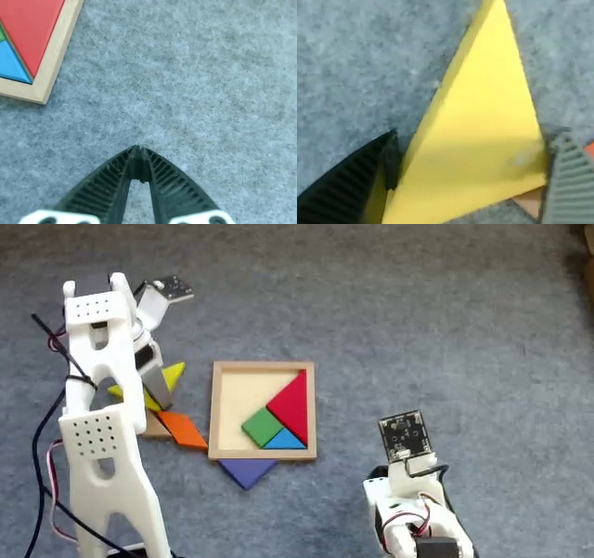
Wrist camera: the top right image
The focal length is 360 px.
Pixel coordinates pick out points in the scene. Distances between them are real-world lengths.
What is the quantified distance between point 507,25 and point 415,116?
3.8 centimetres

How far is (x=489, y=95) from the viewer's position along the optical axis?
0.106m

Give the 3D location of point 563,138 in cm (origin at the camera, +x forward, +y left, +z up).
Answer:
(11.8, -3.7, -0.8)

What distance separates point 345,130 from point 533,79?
6.0 centimetres

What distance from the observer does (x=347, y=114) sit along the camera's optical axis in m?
0.107

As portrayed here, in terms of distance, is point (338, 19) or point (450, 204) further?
point (450, 204)

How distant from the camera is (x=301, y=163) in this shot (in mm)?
114

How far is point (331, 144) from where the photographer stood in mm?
112

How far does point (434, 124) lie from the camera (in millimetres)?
109

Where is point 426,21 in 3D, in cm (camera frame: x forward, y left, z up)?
(9.6, 0.5, 2.4)

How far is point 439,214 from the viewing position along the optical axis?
0.129 meters

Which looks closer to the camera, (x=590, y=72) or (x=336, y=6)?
(x=336, y=6)

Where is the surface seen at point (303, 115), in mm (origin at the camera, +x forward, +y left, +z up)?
(104, 42, -1)

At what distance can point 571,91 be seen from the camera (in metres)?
0.117

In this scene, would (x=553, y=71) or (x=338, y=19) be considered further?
(x=553, y=71)

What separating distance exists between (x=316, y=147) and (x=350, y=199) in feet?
0.082

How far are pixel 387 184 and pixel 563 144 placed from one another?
57mm

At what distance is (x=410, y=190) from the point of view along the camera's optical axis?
0.399 feet

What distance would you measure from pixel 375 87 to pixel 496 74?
3.5 centimetres

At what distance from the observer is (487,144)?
11.5cm

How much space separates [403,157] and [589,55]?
0.213ft
